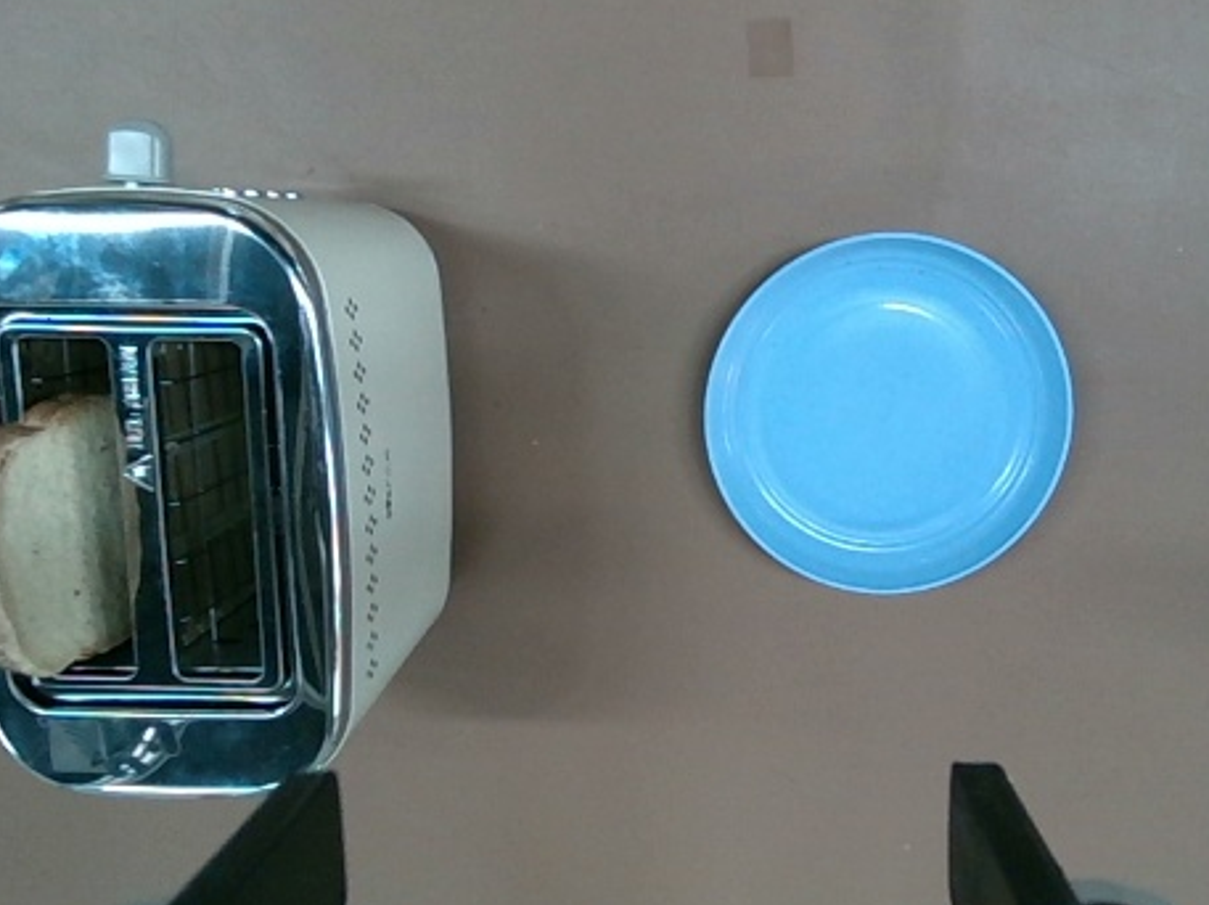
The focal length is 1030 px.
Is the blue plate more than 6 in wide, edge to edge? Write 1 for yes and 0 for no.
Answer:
1
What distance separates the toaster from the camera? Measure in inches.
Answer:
Looks like 15.2 in.
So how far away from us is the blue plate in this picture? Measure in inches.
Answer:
Roughly 22.5 in.
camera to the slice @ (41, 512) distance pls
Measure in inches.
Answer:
I'd estimate 15.1 in.
